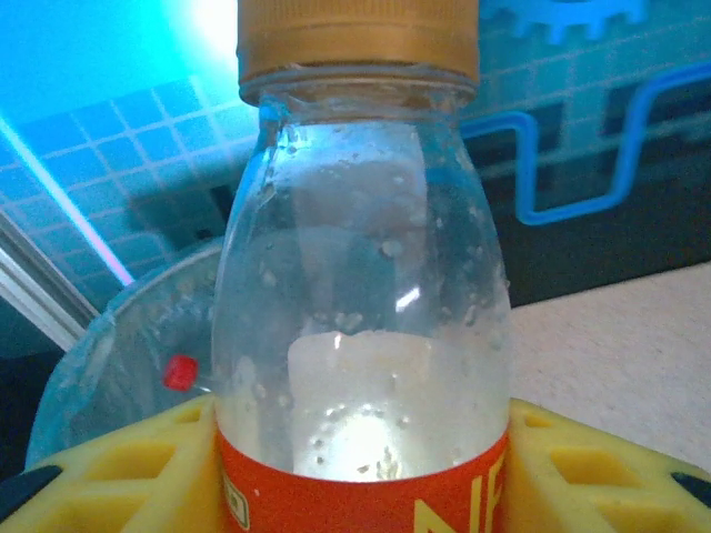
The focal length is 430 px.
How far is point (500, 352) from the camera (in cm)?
7.6
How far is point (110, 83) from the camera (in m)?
0.364
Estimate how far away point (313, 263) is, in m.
0.067
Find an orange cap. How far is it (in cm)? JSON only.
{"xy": [284, 33], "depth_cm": 6.8}
